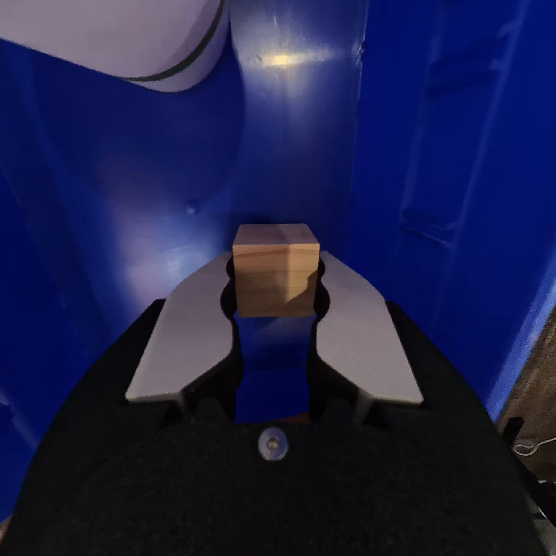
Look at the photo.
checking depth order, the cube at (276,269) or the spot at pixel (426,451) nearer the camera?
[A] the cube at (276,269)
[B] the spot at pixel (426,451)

B

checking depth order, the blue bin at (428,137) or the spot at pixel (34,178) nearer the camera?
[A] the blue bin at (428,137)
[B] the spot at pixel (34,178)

A

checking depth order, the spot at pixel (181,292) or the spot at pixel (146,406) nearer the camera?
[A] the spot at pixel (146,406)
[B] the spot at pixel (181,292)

A

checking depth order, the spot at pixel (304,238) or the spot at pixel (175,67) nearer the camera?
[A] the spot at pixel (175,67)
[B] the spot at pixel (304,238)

A

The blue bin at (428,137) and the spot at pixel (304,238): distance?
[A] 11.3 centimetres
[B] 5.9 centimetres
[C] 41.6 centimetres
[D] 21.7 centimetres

B

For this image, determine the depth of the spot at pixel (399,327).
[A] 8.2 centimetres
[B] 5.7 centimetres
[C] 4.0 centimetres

A

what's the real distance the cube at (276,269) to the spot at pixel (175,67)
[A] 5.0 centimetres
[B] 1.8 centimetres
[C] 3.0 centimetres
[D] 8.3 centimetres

D

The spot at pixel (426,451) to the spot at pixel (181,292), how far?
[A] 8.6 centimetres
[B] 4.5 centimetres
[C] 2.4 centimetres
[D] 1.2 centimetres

A

